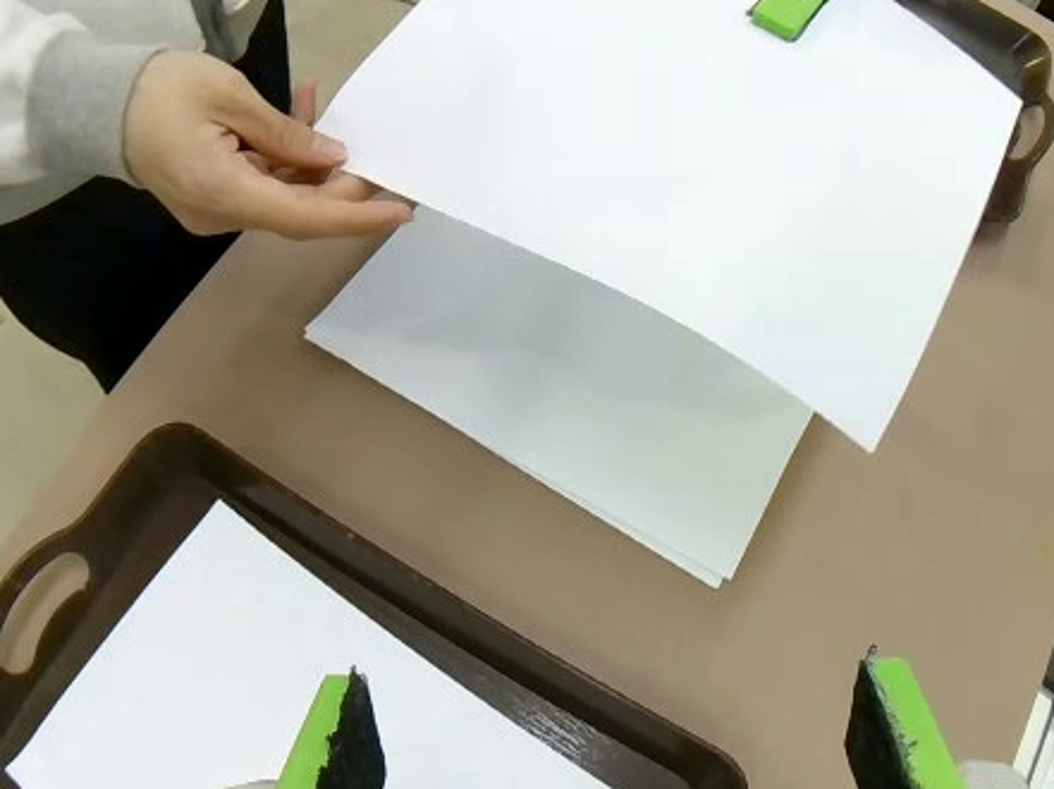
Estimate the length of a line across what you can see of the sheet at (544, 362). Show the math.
Physical span ≈ 29.3 cm
Opposite edges: (373, 258), (768, 498)
Apparent span = √((768 - 373)² + (498 - 258)²) = 462 px
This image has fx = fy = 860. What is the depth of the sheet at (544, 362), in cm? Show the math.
Distance from the camera = focal length × physical span / apparent span = 860 × 29.3 / 462 = 54.5 cm
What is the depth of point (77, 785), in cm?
38.5
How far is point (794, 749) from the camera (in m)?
0.445
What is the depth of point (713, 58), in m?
0.383
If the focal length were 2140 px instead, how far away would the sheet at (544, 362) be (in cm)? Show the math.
Distance from the camera = focal length × physical span / apparent span = 2140 × 29.3 / 462 = 135.7 cm
